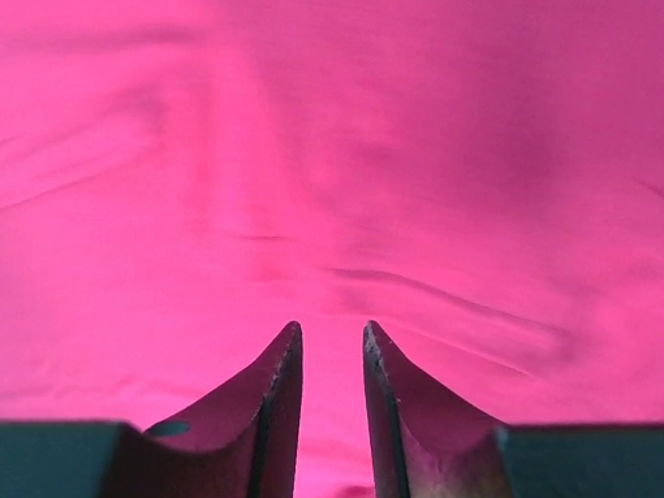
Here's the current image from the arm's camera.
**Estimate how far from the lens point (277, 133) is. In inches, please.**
It's roughly 7.4 inches from the lens.

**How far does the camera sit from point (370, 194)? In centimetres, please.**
18.8 centimetres from the camera.

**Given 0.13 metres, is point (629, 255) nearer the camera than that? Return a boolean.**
false

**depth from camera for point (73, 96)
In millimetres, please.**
It's 216 millimetres away.

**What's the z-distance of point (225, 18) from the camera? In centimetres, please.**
17.5 centimetres from the camera.

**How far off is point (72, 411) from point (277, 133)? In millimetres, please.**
approx 286 millimetres

